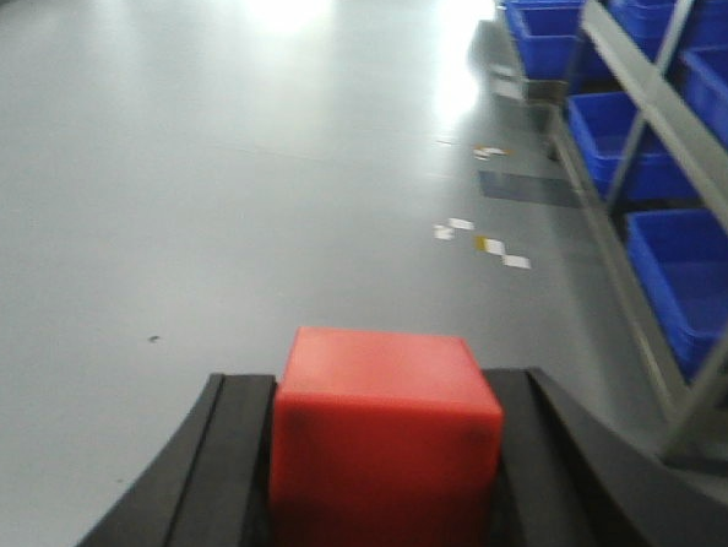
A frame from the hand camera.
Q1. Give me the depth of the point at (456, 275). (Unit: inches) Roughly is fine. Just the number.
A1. 67

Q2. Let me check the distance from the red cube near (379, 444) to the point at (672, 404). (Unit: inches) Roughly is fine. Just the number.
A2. 54

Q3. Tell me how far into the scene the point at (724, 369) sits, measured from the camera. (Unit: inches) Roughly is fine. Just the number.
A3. 43

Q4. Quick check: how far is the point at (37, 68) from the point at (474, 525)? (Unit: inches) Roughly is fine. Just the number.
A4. 128

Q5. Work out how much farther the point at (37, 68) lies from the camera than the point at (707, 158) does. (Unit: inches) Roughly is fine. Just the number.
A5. 63

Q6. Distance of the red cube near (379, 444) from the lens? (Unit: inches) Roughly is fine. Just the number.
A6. 4

